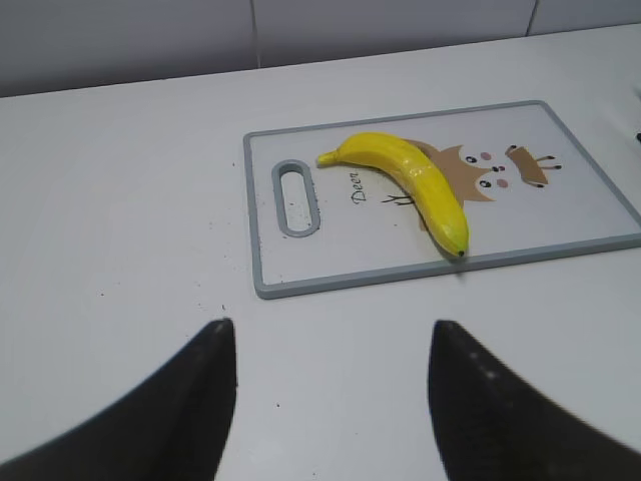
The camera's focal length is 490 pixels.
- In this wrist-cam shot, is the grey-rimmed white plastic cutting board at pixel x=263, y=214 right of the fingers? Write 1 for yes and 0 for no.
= 0
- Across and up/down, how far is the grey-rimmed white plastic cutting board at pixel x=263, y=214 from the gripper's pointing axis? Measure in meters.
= 0.063 left / 0.087 down
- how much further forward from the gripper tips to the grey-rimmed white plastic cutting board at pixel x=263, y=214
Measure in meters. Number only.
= 0.355
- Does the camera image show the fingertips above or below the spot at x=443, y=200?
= below
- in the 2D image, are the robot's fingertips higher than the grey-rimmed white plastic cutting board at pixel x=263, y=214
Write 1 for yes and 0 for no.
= 0
